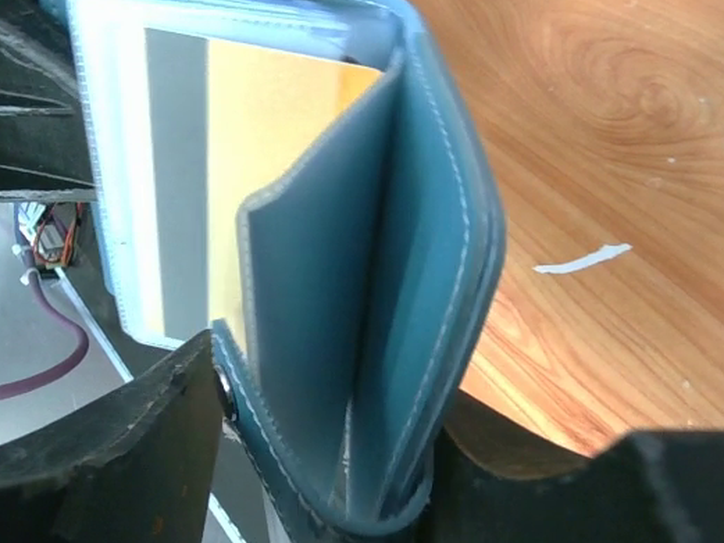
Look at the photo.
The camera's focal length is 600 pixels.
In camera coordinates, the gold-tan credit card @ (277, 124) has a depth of 13 centimeters.
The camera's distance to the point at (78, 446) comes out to 7 centimeters.
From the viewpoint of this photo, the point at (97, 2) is 12 centimeters away.
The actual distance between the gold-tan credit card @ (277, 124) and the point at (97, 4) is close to 4 centimeters.
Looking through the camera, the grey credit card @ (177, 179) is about 14 centimeters away.
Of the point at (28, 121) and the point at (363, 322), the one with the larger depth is the point at (28, 121).
